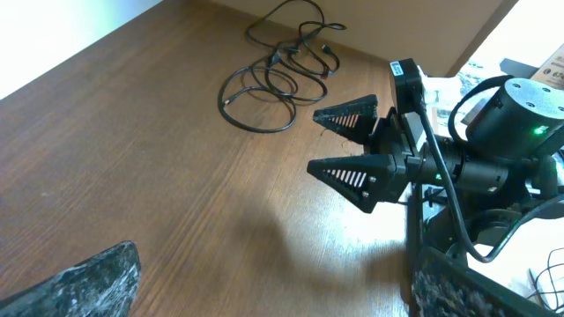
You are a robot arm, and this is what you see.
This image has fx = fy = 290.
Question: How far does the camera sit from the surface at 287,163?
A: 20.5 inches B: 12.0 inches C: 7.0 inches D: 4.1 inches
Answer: A

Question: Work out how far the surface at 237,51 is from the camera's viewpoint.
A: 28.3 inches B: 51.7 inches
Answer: A

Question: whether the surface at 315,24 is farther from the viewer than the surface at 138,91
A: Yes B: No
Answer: A

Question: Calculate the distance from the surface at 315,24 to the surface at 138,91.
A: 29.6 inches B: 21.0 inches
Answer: B

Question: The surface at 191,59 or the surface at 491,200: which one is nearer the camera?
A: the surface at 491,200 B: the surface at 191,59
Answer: A

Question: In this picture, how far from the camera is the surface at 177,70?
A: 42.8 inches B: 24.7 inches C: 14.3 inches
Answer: B

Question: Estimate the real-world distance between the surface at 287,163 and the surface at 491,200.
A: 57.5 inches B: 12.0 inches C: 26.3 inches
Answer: B

